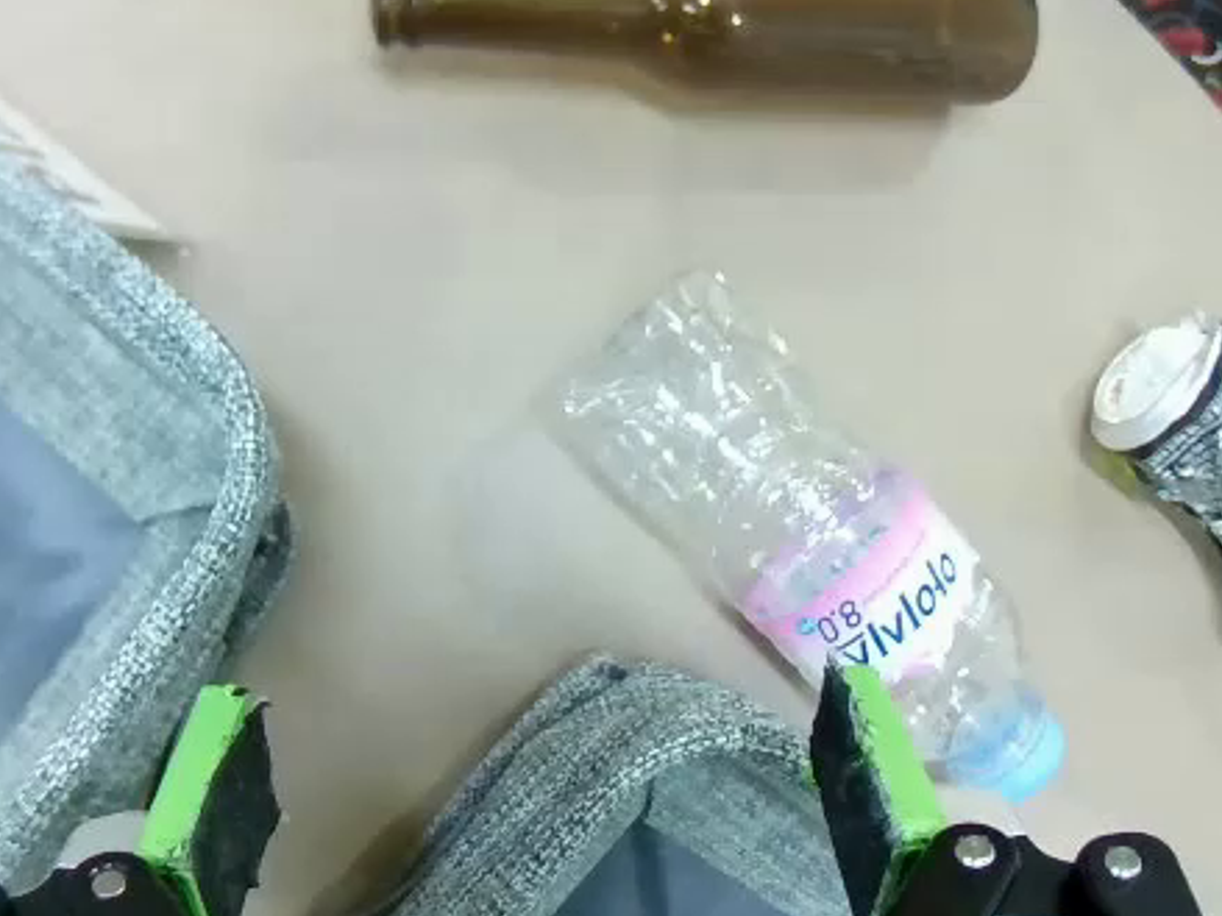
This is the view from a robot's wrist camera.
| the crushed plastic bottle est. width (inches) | 2.3 |
